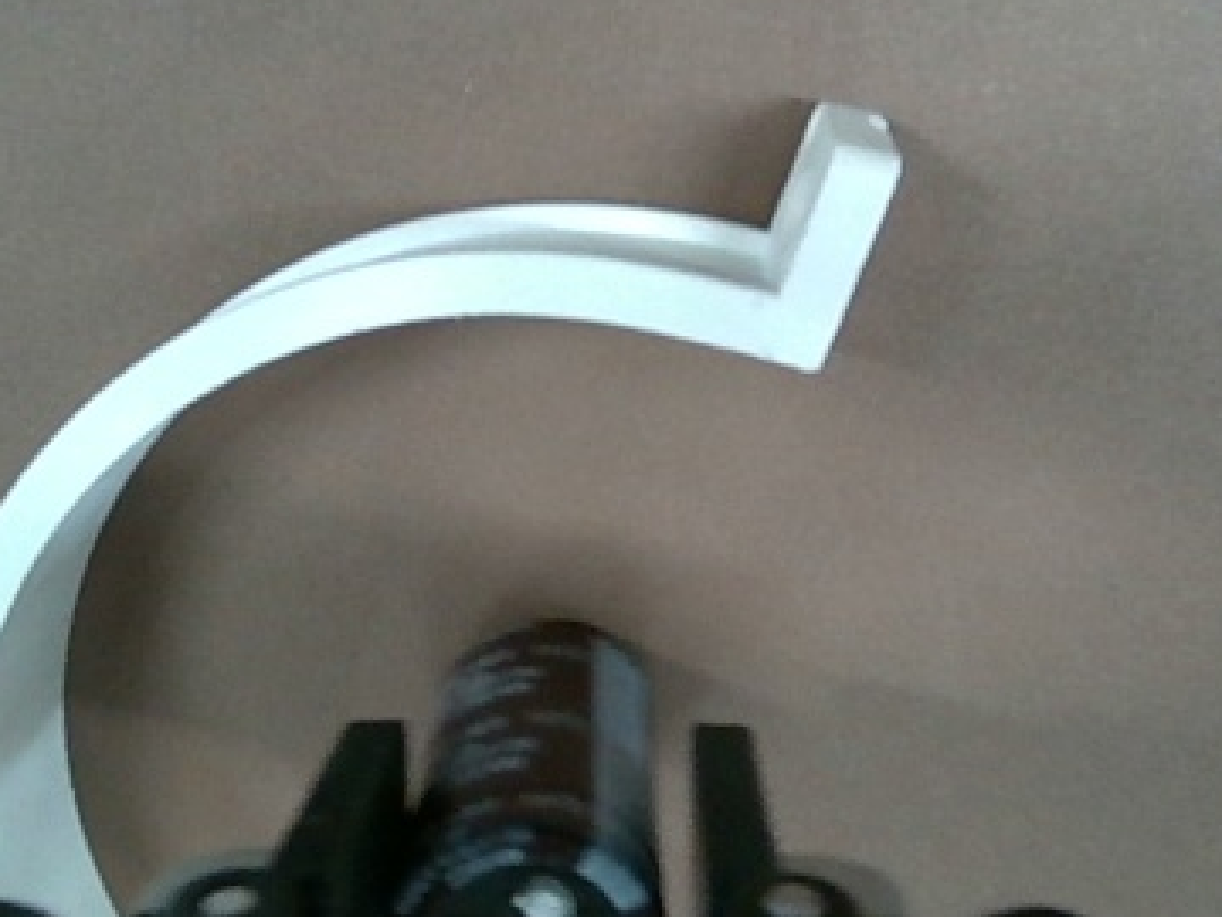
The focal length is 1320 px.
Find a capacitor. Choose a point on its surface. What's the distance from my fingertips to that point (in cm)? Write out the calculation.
Where the fingertips would meet: at (545, 848), depth: about 16.4 cm
Capacitor: at (531, 905), depth: about 13.4 cm
Ahead = object depth - fingertip depth = 13.4 - 16.4 = -3.0 cm
Right of the fingertips: about 0.0 cm
Down from the fingertips: about -0.6 cm
Total distance = sqrt(ahead^2 + right^2 + down^2) = sqrt((-3.0)^2 + 0.0^2 + (-0.6)^2) = 3.1 cm
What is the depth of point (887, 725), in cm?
17.7
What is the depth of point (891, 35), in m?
0.15
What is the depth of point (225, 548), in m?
0.17
